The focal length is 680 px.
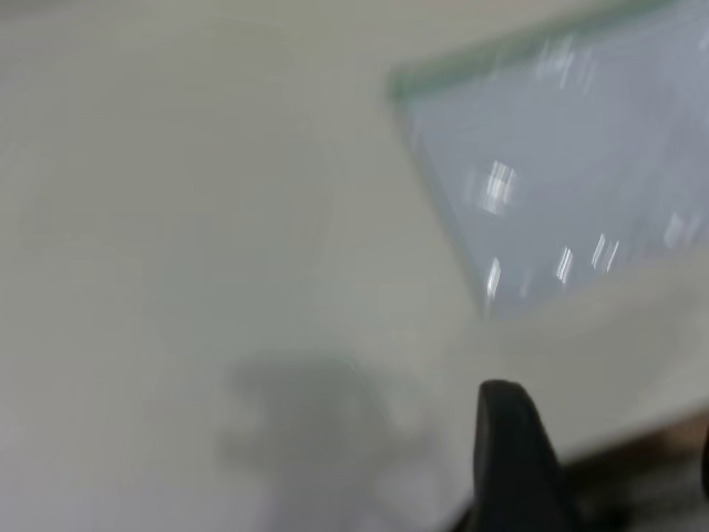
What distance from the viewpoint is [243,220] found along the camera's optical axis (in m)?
0.60

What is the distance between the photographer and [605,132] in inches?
24.55

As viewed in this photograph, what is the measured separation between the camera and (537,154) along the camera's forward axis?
0.62 meters

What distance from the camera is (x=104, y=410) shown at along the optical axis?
0.57 m

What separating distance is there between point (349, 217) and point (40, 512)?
1.152 feet

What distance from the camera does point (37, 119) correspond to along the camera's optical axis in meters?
0.61

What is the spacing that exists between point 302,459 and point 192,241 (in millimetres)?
210

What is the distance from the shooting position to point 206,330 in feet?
1.91

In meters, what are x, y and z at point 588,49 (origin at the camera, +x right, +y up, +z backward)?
(0.212, 0.211, -0.640)

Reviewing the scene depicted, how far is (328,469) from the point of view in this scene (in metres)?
0.56

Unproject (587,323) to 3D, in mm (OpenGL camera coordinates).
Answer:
(196, -43, -592)

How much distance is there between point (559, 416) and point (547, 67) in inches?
12.53

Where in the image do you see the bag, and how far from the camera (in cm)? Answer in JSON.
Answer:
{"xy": [565, 166], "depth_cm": 61.4}

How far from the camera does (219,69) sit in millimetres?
622

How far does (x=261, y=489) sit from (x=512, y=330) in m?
0.25
